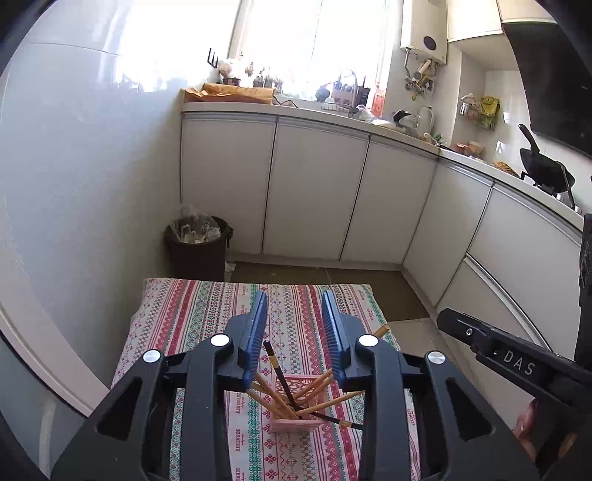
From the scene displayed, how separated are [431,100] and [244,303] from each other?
1.766 meters

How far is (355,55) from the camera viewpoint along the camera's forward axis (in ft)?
3.813

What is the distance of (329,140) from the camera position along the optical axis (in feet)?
2.852

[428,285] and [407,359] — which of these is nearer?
[407,359]

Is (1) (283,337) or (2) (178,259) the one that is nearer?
(1) (283,337)

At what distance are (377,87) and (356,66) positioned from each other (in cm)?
21.3

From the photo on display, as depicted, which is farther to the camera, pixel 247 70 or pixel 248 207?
pixel 247 70

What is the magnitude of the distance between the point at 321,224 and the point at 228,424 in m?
0.910

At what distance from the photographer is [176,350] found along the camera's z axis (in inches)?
14.20

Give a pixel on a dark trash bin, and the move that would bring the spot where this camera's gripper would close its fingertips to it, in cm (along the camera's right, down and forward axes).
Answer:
(197,248), offset (-34.6, -1.1, 62.0)

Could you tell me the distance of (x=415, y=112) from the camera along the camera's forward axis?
1.268 meters

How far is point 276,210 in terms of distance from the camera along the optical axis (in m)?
1.005

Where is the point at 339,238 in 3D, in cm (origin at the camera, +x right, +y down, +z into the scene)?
(21.2, -1.9, 111.0)

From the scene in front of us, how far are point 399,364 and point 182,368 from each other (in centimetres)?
7.6

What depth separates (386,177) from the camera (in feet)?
3.180

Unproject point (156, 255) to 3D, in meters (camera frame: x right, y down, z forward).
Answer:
(-0.513, 0.051, 0.727)

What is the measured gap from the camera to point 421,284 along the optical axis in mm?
1049

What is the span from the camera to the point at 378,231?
111.6cm

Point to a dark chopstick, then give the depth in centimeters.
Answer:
[277, 366], 25.5 centimeters

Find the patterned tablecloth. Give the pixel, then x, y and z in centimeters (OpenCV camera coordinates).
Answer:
(206, 315), at (-19.6, 16.0, 45.5)

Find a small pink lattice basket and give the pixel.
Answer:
[296,424]
